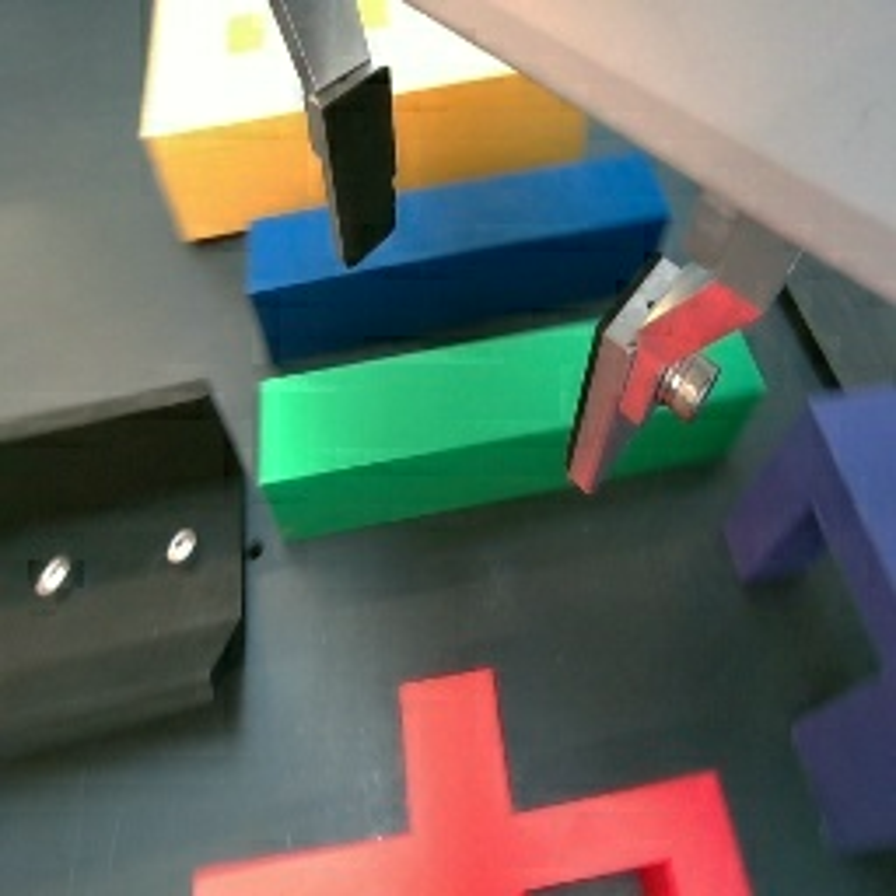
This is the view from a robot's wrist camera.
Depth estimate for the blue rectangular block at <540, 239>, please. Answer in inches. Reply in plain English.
In camera coordinates, the blue rectangular block at <540, 239> has a depth of 9.9 inches.
